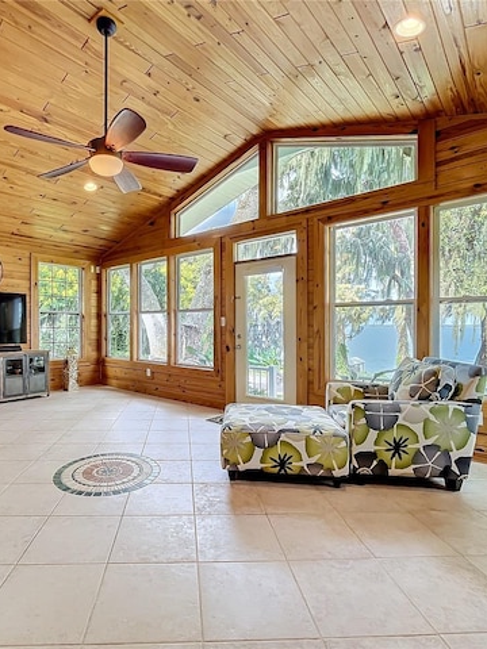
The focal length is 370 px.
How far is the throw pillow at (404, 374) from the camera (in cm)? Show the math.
Edges: (416, 358), (388, 399)
True size ≈ 40.7 cm
Apparent size = √((416 - 388)² + (399 - 358)²) = 50 px
Distance from the camera = focal length × true size / apparent size = 370 × 40.7 / 50 = 301.2 cm
